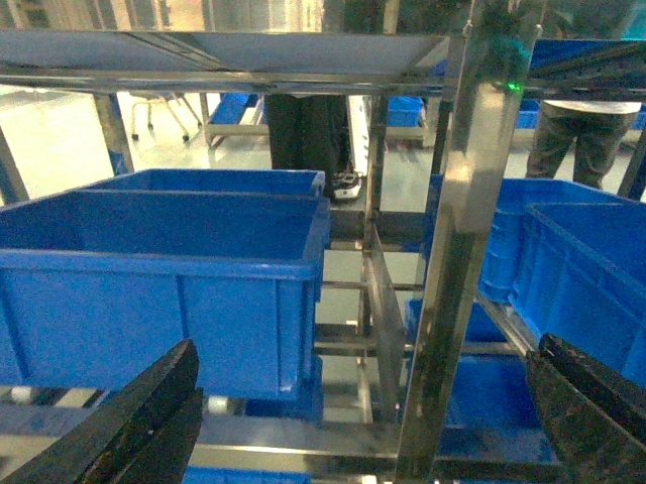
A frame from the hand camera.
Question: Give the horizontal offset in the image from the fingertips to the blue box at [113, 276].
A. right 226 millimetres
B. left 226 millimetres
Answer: B

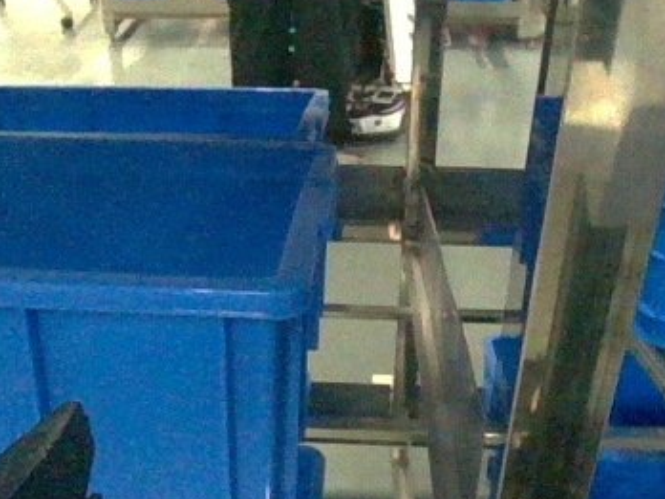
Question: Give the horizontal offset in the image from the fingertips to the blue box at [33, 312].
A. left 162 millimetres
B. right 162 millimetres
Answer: A

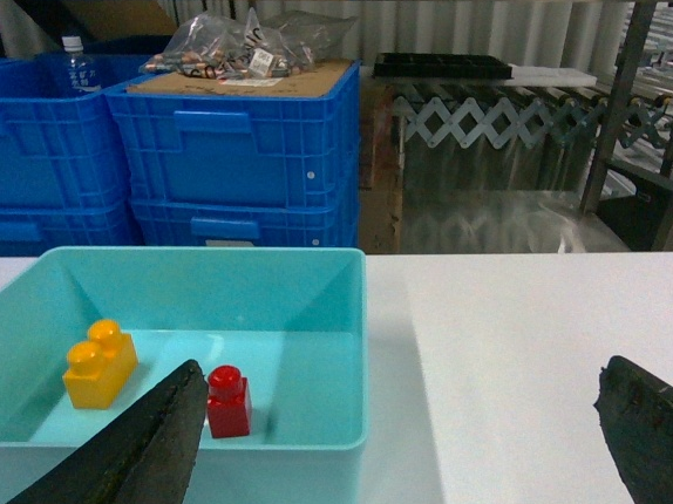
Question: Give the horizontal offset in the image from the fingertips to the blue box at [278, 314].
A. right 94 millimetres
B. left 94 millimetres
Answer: B

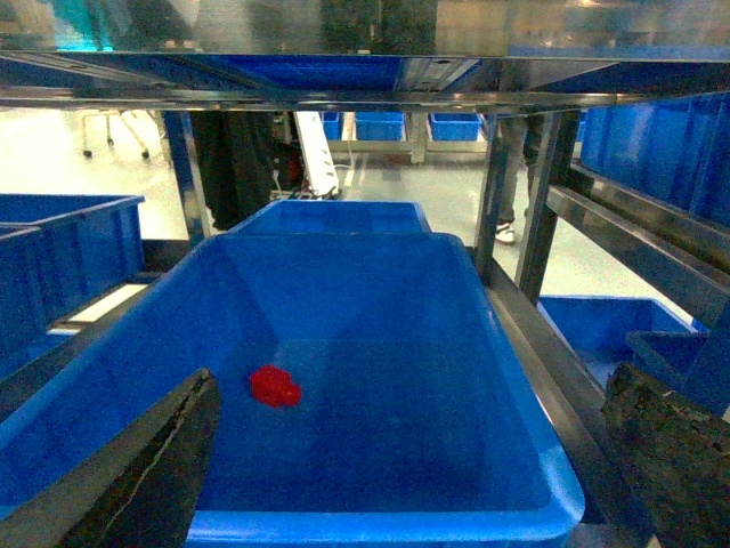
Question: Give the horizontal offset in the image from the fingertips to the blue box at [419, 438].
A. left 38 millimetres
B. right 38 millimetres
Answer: B

